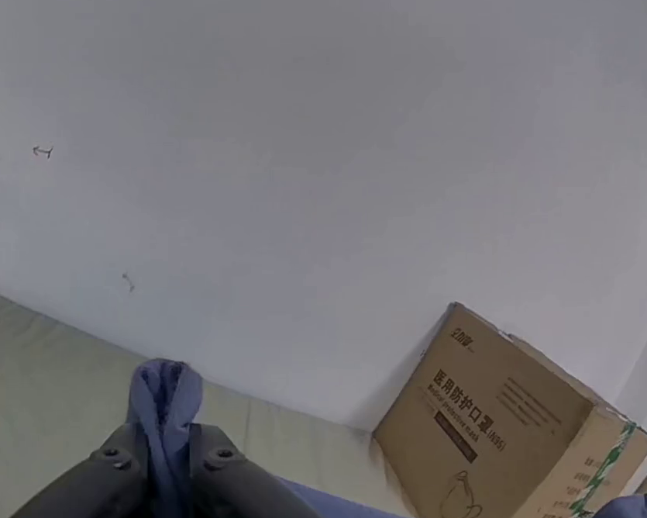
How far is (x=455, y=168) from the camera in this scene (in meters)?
1.25

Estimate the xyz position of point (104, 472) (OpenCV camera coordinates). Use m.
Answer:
(-0.042, 0.046, 0.077)

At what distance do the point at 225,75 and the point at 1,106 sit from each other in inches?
22.01

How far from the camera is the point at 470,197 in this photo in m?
1.30

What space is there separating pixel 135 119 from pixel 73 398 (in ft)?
2.15

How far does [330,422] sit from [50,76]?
4.105 ft

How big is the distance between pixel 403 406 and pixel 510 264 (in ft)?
1.85

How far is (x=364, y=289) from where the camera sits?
4.152 feet

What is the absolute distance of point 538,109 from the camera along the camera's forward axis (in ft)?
4.28

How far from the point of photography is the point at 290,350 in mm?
1241

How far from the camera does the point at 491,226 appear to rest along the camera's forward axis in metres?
1.35

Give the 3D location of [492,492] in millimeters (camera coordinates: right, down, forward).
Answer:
(445, 542, 950)

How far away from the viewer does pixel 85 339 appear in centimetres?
97.2

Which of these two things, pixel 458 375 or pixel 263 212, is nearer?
pixel 263 212

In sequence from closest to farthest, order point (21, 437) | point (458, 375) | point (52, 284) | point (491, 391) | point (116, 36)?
1. point (21, 437)
2. point (116, 36)
3. point (52, 284)
4. point (491, 391)
5. point (458, 375)

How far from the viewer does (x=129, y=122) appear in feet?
3.05

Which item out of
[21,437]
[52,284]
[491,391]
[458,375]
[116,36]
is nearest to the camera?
[21,437]

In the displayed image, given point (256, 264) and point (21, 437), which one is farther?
point (256, 264)

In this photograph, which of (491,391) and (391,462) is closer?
(491,391)

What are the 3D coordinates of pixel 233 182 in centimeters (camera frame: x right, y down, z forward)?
(-21.6, -18.8, 105.6)

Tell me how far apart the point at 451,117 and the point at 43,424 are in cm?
123.9

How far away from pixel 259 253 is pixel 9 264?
2.163 feet

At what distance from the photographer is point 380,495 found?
42.06 inches
